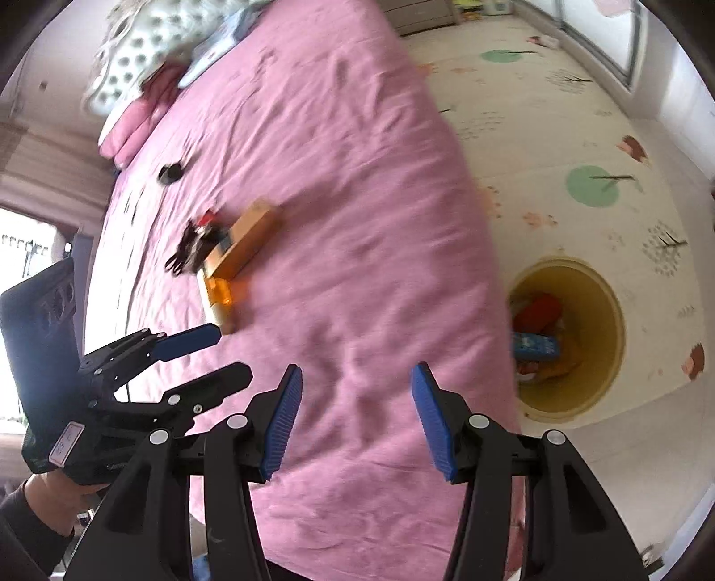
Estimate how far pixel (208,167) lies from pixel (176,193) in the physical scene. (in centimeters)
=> 14.4
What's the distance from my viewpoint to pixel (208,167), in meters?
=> 0.469
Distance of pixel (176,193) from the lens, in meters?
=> 0.532
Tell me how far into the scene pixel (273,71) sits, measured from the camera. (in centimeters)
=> 45.6
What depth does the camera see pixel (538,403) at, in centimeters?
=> 43.0
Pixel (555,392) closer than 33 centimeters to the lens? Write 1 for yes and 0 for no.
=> 0
